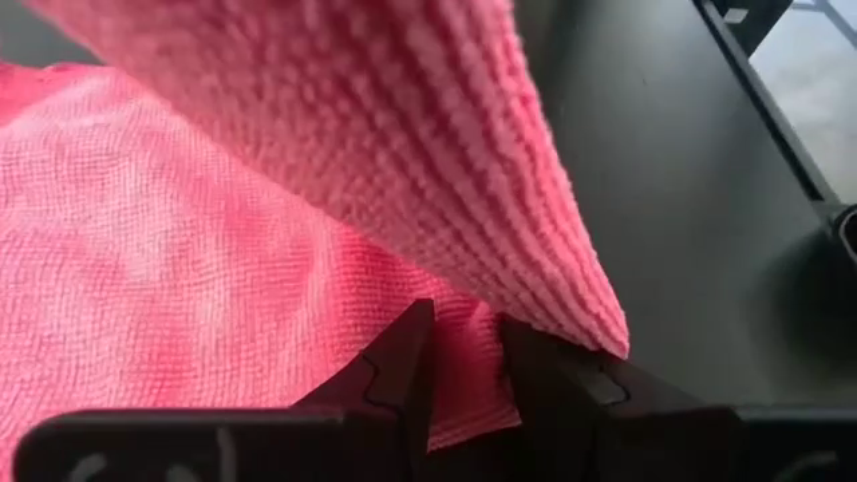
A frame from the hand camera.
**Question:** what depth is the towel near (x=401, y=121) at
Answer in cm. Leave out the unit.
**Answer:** 5.2

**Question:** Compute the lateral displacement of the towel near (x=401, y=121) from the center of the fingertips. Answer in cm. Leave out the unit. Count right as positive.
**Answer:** -1.4

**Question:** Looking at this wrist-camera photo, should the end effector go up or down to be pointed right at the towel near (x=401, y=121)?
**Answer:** up

